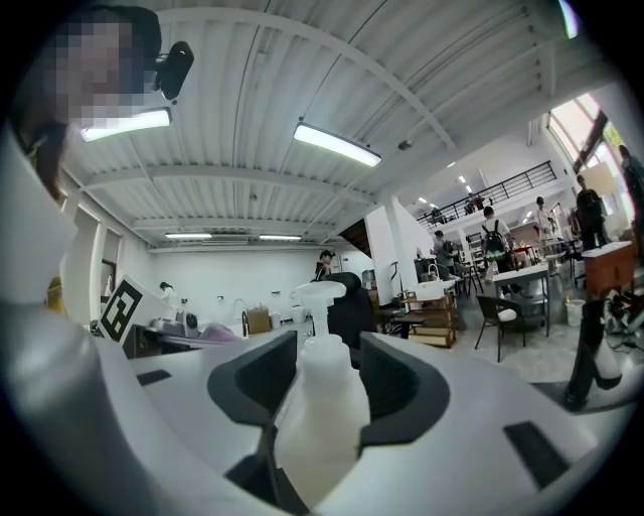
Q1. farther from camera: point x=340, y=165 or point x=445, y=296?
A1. Point x=340, y=165, by depth.

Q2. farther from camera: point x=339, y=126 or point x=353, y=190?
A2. Point x=353, y=190, by depth.

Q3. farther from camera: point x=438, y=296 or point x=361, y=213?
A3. Point x=361, y=213, by depth.

